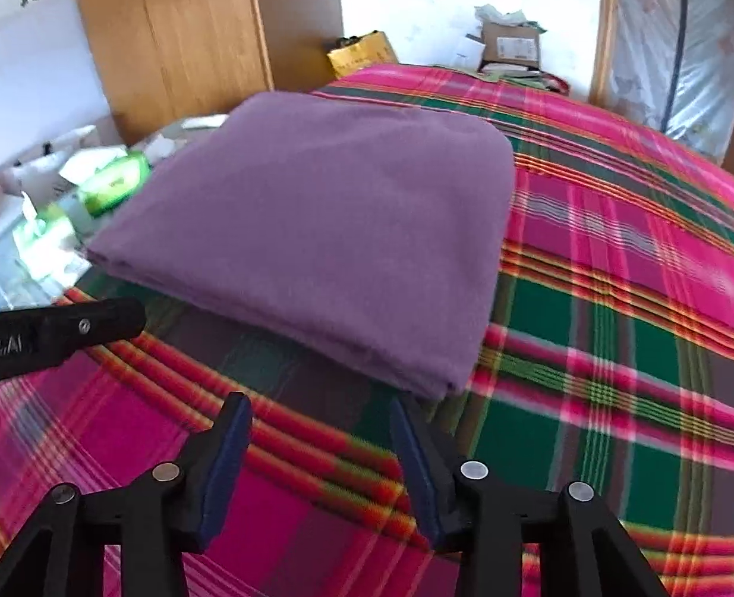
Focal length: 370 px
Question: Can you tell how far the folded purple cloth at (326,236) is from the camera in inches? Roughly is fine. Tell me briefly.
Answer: I'd estimate 6 inches.

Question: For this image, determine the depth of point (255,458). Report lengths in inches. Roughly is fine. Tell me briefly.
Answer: Close to 5 inches.

